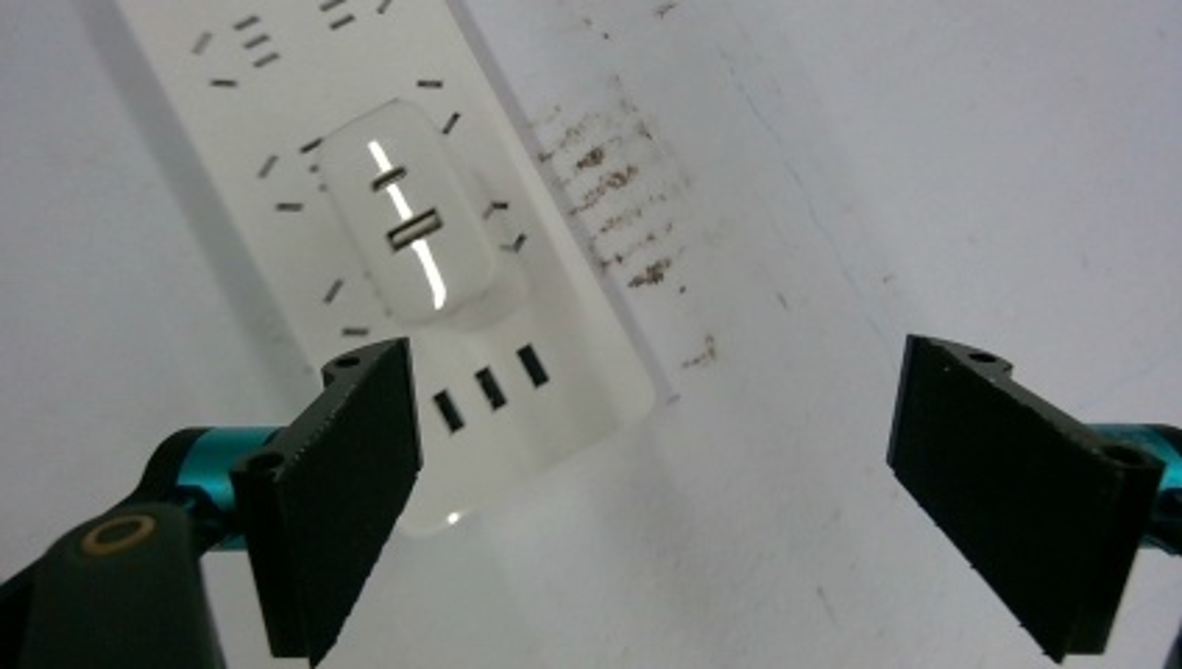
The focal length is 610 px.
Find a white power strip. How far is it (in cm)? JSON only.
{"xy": [277, 68], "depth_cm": 17.8}
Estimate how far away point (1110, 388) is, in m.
0.217
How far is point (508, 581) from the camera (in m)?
0.203
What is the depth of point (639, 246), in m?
0.210
